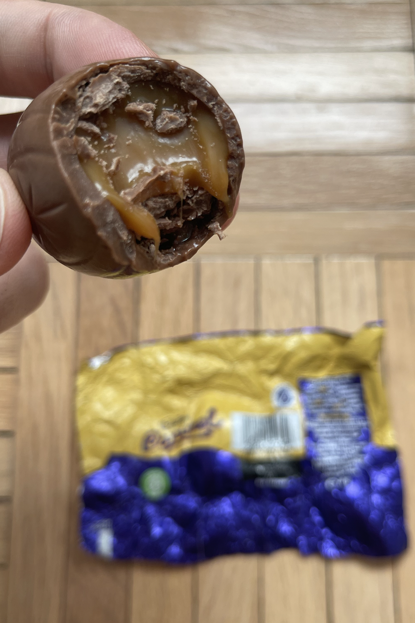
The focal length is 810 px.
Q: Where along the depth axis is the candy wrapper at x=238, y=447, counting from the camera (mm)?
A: Around 265 mm.
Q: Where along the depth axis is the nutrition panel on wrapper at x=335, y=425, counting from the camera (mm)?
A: Around 267 mm.
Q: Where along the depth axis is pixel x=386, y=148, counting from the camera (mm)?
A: Around 288 mm.
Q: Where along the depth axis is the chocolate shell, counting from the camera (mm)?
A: Around 176 mm.
